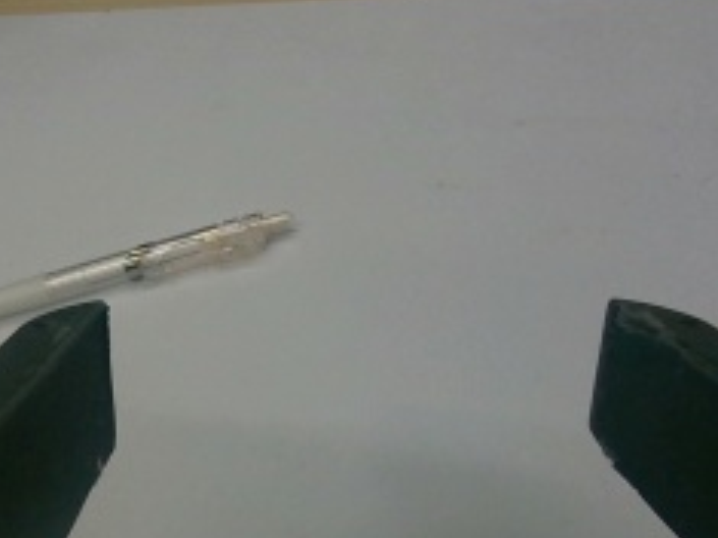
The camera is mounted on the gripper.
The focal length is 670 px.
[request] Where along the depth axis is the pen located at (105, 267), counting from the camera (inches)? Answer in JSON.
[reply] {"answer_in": 9.5}
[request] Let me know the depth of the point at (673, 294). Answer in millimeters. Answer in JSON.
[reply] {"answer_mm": 225}
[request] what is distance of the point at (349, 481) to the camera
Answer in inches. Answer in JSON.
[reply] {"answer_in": 7.4}
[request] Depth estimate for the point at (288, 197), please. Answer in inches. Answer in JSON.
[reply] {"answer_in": 10.9}
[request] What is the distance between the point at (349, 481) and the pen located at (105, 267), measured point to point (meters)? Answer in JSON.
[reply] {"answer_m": 0.124}
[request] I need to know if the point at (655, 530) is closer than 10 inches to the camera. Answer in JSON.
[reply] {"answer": true}
